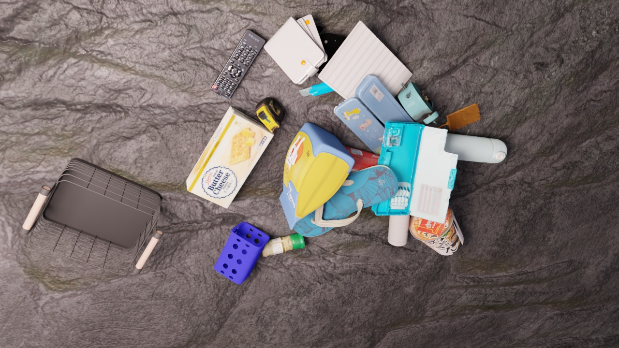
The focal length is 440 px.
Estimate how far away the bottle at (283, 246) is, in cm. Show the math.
Endpoints: (262, 251), (304, 241)
Real size ≈ 11.1 cm
Size in the image = √((304 − 262)² + (251 − 241)²) = 43 px
Depth = focal length × real size / size in the image = 440 × 11.1 / 43 = 113.6 cm
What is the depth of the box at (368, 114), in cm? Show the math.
Endpoints: (366, 75), (412, 122)
Real size ≈ 15.3 cm
Size in the image = √((412 − 366)² + (122 − 75)²) = 66 px
Depth = focal length × real size / size in the image = 440 × 15.3 / 66 = 102.0 cm
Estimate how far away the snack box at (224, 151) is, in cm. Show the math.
Endpoints: (252, 118), (205, 199)
Real size ≈ 21.1 cm
Size in the image = √((252 − 205)² + (199 − 118)²) = 94 px
Depth = focal length × real size / size in the image = 440 × 21.1 / 94 = 98.8 cm
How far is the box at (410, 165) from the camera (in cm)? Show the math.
Endpoints: (417, 122), (404, 215)
Real size ≈ 22.2 cm
Size in the image = √((417 − 404)² + (215 − 122)²) = 94 px
Depth = focal length × real size / size in the image = 440 × 22.2 / 94 = 103.9 cm
